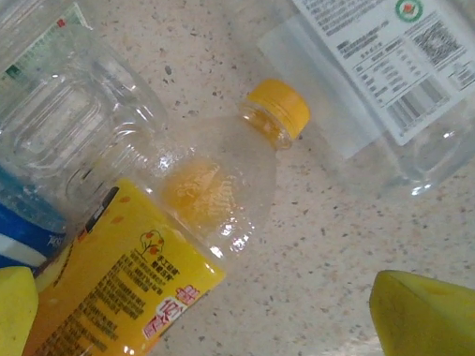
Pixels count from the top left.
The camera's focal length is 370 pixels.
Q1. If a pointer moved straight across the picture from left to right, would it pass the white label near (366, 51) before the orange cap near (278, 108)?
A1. no

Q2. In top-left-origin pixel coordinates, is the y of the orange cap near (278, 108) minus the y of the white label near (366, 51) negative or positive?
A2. positive

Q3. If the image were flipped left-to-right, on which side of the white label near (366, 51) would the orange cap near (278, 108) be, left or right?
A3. right

